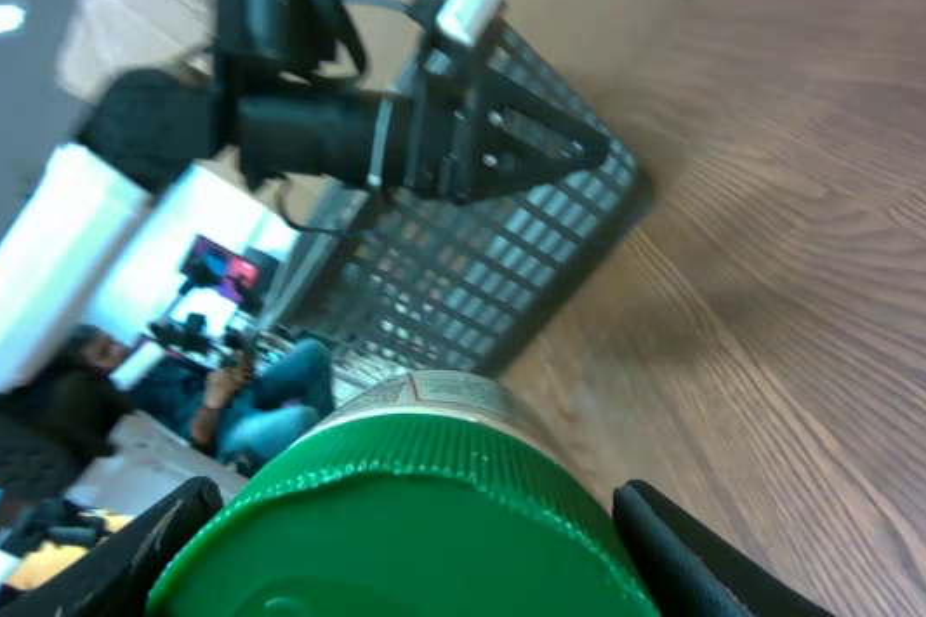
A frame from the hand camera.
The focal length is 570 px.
Operator: How far must the fingertips go to be at the green cap located at (412,515)?
1: 1.2 inches
2: 2.6 inches
Robot: 1
